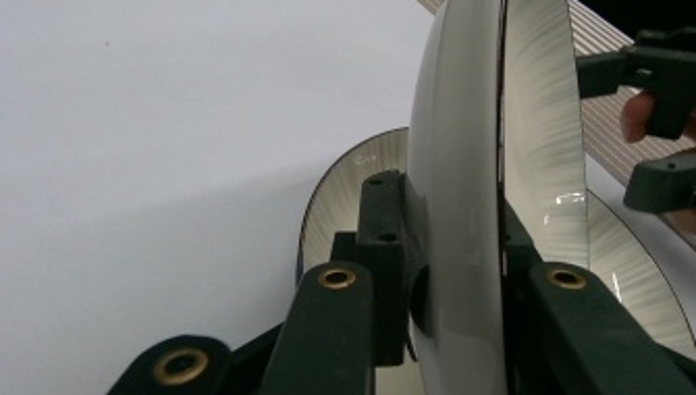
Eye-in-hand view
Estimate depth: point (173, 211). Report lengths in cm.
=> 21.4 centimetres
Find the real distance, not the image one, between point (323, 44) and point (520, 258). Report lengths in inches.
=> 11.5 inches
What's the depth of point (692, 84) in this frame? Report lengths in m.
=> 0.213 metres
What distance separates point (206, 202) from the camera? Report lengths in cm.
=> 22.2 centimetres
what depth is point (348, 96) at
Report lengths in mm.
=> 307 millimetres
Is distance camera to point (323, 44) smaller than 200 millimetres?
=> nope
